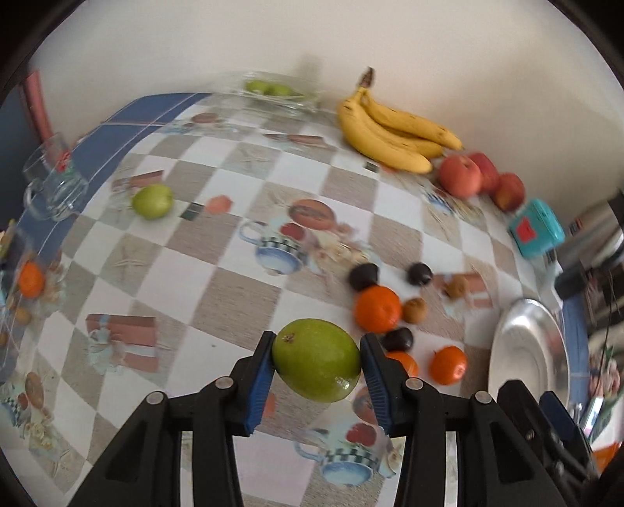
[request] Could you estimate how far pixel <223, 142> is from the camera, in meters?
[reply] 0.288 m.
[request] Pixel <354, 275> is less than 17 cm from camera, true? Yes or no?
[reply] No.
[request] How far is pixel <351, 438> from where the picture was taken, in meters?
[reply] 0.160 m.
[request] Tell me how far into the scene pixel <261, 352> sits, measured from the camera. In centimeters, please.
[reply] 9.6 cm.
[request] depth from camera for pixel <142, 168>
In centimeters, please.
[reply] 24.9 cm.
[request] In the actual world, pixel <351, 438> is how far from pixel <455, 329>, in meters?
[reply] 0.155 m.
